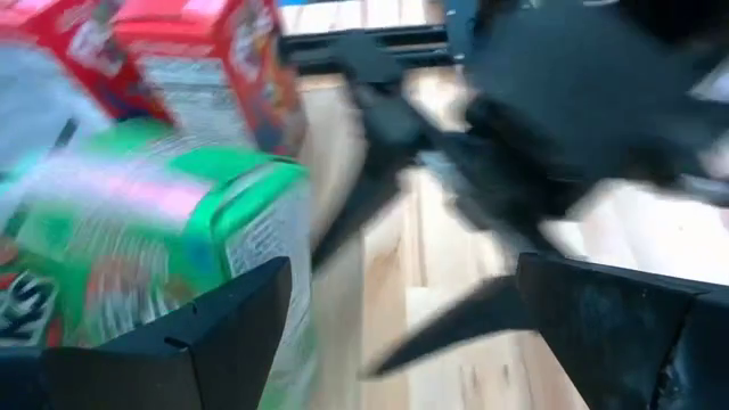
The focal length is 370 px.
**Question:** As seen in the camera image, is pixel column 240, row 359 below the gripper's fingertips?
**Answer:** yes

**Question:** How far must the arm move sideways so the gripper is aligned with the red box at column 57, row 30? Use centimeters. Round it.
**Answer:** left: 15 cm

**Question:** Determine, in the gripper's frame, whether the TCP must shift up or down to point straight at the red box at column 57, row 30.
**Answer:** up

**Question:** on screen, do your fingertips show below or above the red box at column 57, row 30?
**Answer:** below

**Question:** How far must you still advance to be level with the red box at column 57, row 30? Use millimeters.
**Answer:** 88 mm

